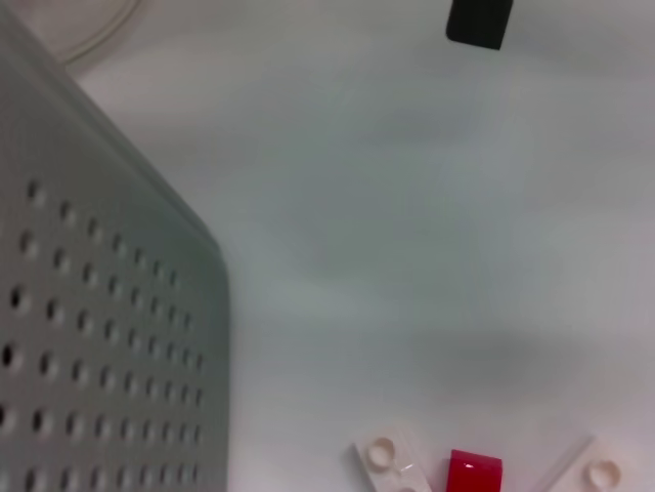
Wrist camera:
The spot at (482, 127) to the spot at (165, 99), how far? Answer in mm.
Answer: 133mm.
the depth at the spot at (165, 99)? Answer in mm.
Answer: 268mm.
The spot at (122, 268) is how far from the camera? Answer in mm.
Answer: 147mm.
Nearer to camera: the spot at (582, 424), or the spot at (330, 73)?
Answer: The spot at (582, 424).
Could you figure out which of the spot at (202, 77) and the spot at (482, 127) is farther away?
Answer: The spot at (202, 77).
